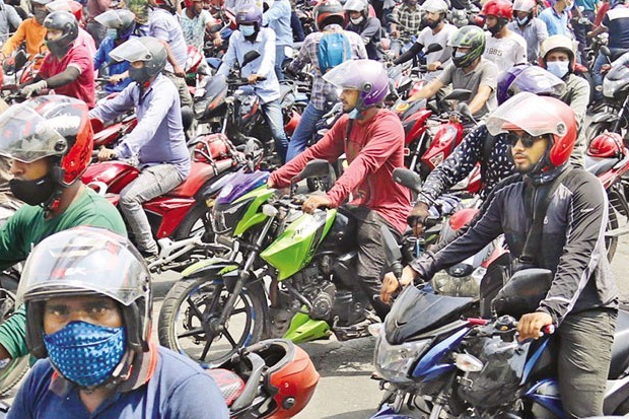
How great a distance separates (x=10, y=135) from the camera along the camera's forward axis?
470cm

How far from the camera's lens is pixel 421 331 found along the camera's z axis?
453 cm

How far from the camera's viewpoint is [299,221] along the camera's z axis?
6.63 meters

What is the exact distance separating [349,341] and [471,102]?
10.1 feet

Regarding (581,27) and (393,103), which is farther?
(581,27)

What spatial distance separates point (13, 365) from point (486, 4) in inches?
254

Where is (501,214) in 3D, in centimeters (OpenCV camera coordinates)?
(80, 2, 513)

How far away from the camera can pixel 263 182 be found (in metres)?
7.15

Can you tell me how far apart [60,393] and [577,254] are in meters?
2.49

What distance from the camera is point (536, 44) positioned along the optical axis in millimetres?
13769

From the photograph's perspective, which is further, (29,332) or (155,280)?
(155,280)

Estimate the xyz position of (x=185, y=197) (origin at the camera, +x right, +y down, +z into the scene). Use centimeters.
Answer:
(-89, -8, 817)

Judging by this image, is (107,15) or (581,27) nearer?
(107,15)

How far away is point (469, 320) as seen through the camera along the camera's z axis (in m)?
4.63

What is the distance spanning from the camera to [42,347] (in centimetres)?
280

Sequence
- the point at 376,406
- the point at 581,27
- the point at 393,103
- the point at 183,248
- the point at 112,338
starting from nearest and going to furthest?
the point at 112,338
the point at 376,406
the point at 183,248
the point at 393,103
the point at 581,27

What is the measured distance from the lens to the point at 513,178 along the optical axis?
16.9 ft

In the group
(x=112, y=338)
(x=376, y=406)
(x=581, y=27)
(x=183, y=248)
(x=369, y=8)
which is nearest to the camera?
(x=112, y=338)

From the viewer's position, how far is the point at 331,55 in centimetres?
1125

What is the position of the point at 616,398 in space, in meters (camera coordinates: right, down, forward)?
(1.23, 0.77, 4.88)

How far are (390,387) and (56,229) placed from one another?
1.43 metres

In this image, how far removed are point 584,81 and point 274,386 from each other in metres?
5.68

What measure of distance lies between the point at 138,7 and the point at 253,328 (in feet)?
37.7
